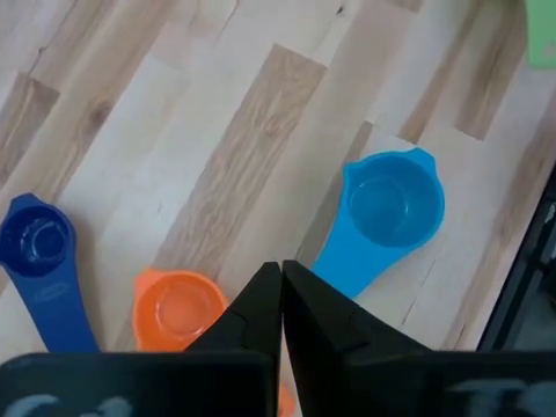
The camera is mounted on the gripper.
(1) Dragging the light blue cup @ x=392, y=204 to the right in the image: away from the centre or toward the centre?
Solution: away from the centre
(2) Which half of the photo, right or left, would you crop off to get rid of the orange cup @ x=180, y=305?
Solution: left
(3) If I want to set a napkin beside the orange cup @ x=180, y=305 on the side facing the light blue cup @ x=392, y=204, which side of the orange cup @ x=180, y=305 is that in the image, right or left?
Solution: right
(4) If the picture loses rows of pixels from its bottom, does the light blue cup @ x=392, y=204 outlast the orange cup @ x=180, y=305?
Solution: yes
